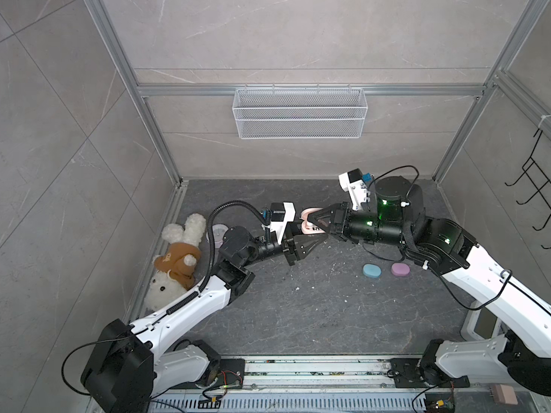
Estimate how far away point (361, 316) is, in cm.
85.4
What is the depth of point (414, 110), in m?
1.020
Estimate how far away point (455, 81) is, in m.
0.936
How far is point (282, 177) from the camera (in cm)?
124.2
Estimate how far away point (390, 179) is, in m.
0.460
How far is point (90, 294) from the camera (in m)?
0.752
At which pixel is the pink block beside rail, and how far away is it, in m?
(502, 394), 0.701 m
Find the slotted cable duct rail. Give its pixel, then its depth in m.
(319, 384), 0.741 m
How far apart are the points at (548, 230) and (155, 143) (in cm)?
131.3
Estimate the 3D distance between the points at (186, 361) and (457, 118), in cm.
116.9
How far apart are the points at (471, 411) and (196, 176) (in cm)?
125.1
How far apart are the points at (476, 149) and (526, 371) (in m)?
0.839
